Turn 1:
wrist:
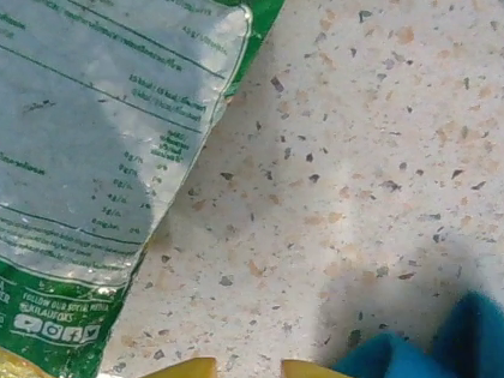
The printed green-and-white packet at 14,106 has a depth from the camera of 7.3cm.
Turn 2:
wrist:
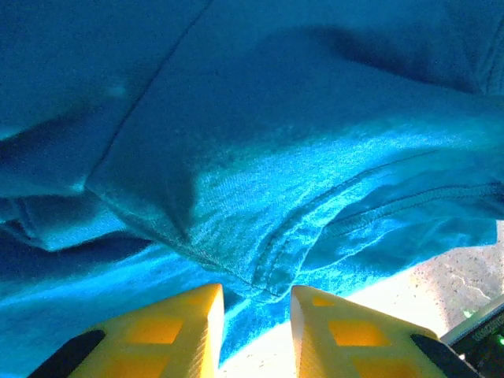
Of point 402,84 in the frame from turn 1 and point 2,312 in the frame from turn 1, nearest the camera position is point 2,312 in the frame from turn 1.
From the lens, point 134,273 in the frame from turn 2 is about 10.6cm away.
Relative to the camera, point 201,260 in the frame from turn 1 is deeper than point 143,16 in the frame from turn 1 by 3.7cm.
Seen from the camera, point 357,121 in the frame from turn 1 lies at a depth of 10.7cm.
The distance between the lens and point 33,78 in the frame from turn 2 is 7.2cm.
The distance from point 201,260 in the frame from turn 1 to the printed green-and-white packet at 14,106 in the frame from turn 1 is 5.6cm.
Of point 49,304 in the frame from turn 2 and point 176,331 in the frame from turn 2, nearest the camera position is point 176,331 in the frame from turn 2.
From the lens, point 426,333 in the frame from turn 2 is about 6.2cm away.
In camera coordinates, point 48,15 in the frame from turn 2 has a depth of 7.1cm.
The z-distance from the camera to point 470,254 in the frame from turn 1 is 11.9cm.
